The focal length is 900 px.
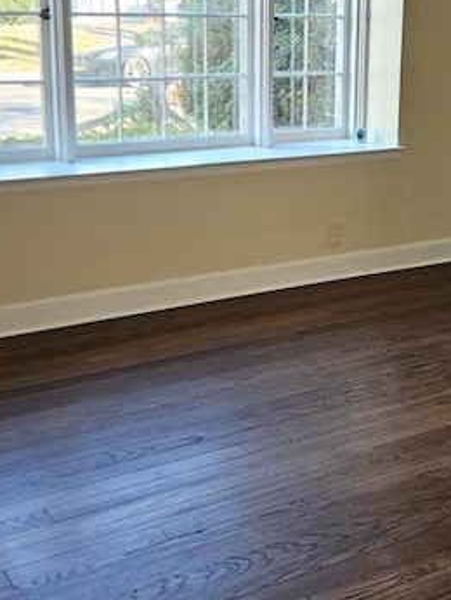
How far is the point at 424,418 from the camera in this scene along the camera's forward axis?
130 inches

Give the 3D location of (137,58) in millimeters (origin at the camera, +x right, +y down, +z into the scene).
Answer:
(-427, -1181, 4322)

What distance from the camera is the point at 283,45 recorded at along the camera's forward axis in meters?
4.64

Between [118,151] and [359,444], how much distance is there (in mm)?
2035

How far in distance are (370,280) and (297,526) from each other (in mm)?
2389

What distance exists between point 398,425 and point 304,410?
13.8 inches

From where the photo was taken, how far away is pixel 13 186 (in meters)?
3.94

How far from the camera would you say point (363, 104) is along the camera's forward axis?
4946 millimetres

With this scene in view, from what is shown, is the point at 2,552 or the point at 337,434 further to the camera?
the point at 337,434

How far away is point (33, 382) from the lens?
12.1 ft

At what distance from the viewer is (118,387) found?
3.61m

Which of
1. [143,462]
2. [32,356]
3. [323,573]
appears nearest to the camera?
[323,573]

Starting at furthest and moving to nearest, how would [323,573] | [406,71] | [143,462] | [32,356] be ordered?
1. [406,71]
2. [32,356]
3. [143,462]
4. [323,573]

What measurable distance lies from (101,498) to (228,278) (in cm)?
190

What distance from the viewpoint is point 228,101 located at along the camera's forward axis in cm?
463

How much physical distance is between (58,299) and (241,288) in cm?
94

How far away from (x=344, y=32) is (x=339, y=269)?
132 cm

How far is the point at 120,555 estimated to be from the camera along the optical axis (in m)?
2.60

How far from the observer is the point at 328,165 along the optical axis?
4.66 meters

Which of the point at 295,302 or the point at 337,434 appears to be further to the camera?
the point at 295,302

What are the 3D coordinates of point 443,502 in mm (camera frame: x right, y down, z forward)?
(667, 606, 2790)

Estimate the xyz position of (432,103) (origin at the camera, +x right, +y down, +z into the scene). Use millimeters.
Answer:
(1156, -1097, 4840)

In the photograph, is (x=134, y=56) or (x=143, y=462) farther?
(x=134, y=56)
